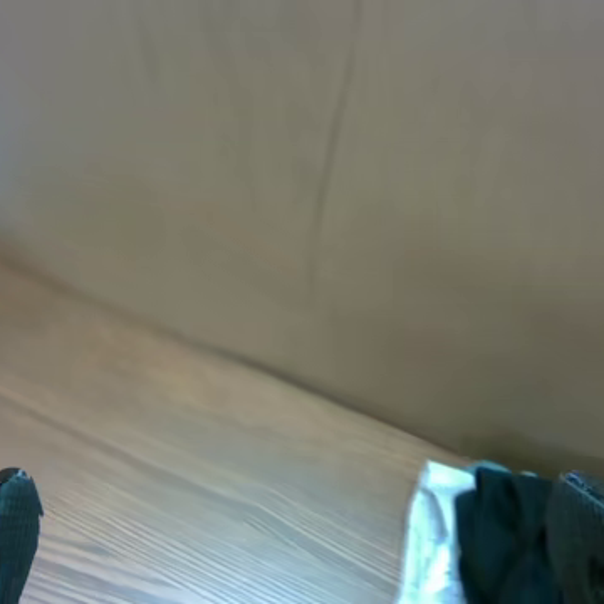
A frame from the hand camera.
Prompt: need the TCP aimed at the black garment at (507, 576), camera frame up or down? Tell me briefly.
Response: Needs to go down.

Prompt: The gripper must shift which way to line up with the black garment, left or right? Tell me briefly.
Response: Right!

Prompt: For this image, determine the depth of the black garment. Tell me briefly.
Response: Roughly 413 millimetres.

